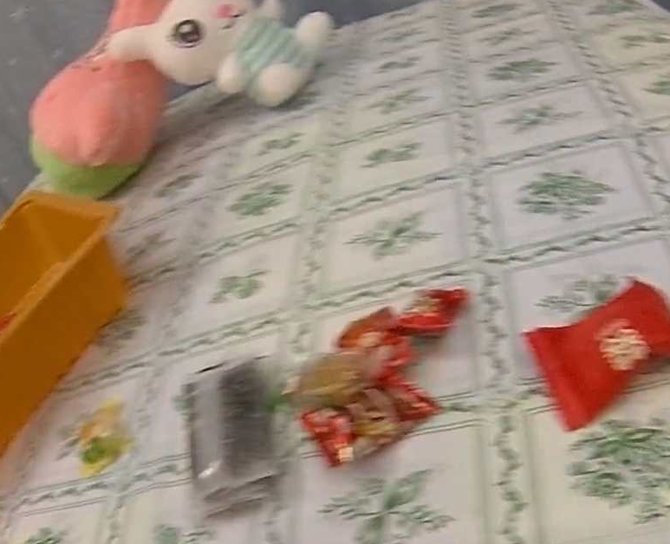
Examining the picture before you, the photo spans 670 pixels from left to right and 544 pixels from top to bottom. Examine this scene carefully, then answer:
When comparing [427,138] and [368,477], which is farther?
[427,138]

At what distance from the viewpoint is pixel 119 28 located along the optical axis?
0.592 meters

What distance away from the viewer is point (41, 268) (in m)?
0.556

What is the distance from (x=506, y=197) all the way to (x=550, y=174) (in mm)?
30

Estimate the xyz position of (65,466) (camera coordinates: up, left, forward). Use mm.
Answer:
(-107, 165, 355)

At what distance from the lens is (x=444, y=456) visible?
0.248 metres

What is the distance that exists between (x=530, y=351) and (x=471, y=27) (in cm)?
42.6

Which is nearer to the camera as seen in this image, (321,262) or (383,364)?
(383,364)

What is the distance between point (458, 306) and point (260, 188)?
9.06 inches

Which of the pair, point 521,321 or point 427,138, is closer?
point 521,321

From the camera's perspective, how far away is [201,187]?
21.15 inches

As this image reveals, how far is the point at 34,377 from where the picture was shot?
0.406 metres

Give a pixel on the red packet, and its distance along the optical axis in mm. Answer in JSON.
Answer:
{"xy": [613, 349], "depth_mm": 225}

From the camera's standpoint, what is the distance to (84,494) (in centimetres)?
32.8

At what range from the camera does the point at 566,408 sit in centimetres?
23.4

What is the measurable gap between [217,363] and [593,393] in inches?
8.16

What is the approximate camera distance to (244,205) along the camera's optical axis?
1.550ft

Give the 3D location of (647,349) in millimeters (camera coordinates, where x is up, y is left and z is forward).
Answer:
(-25, -115, 219)
